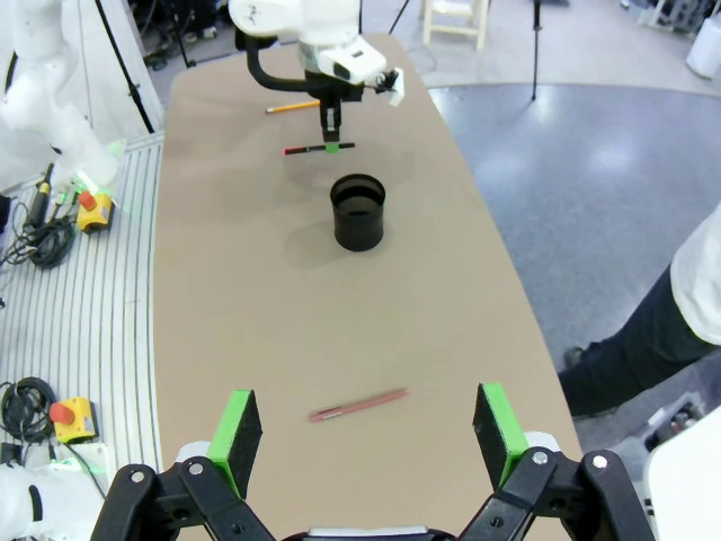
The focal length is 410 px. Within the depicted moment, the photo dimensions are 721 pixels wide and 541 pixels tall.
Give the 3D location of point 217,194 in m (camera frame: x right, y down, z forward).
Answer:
(-0.268, -0.162, 0.727)

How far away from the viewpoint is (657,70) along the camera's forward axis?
2626mm

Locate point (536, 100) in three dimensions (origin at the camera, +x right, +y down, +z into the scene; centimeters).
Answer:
(111.8, -114.4, 226.8)

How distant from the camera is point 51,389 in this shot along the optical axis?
0.68 metres

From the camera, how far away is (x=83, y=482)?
1.857 feet

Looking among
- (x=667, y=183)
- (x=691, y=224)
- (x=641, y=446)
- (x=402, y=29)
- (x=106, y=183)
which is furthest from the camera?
(x=402, y=29)

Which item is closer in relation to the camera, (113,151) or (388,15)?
(113,151)

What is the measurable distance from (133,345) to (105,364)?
0.254ft

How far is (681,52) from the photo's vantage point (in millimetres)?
2898

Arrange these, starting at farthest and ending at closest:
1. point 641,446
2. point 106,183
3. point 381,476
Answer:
point 641,446 > point 106,183 > point 381,476

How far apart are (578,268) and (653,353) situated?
3.232 ft

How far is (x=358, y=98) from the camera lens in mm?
602

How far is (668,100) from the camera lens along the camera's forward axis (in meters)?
2.42

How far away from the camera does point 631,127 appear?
2216 mm

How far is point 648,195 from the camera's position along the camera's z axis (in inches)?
76.76

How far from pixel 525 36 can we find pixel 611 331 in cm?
239.7

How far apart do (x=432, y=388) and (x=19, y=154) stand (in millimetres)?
1750

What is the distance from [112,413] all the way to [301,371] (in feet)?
1.41

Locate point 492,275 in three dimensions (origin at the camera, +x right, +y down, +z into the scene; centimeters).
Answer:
(21.5, -0.9, 64.4)

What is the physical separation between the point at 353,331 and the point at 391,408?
12.7cm

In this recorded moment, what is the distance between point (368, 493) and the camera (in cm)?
49.7

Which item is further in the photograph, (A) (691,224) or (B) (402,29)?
(B) (402,29)

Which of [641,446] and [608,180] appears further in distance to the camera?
[608,180]
